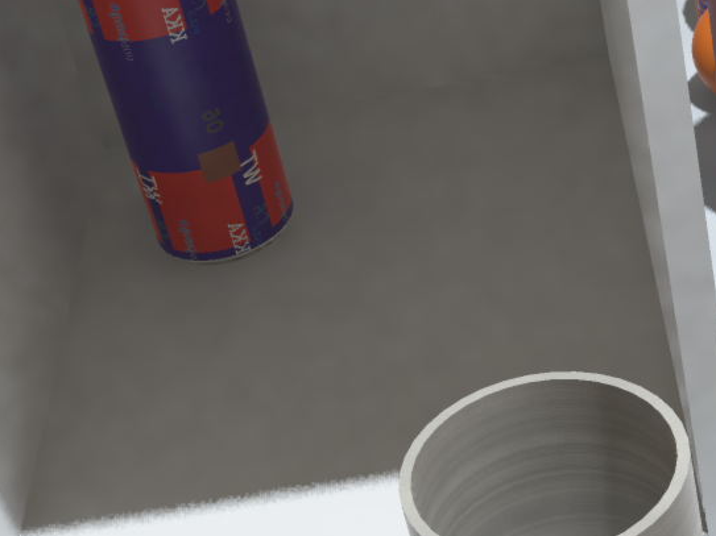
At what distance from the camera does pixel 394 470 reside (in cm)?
59.8

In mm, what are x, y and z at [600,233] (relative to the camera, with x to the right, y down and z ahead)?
(85, -12, 678)

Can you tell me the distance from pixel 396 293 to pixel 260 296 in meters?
0.051

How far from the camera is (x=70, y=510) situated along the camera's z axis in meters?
0.616

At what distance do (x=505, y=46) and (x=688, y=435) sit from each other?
251 millimetres

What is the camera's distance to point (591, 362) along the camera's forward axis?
0.621 m

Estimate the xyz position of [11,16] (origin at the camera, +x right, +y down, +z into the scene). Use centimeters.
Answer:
(-12.6, -9.2, 70.3)

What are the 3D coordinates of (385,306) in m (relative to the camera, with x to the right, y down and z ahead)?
(0.010, 0.013, 0.671)

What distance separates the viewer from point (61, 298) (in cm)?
70.4

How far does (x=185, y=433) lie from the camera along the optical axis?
0.636 metres

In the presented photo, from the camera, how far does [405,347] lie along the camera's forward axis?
0.649 meters

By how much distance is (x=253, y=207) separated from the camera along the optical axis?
0.702 m

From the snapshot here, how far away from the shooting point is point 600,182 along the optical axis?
27.75 inches

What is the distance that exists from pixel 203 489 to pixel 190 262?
0.128 m

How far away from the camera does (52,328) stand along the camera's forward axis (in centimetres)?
68.6
